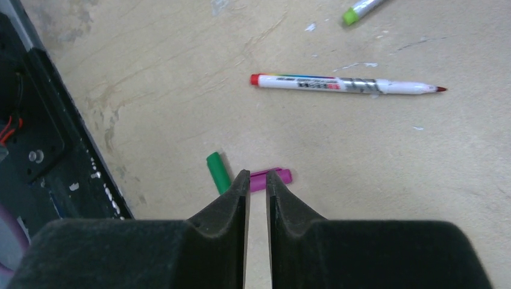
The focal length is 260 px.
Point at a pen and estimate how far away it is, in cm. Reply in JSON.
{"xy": [305, 82], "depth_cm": 19.0}
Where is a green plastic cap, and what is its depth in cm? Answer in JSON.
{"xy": [350, 16], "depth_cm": 18.5}
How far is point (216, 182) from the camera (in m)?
0.21
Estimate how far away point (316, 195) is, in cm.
19.5
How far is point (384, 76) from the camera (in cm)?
18.4
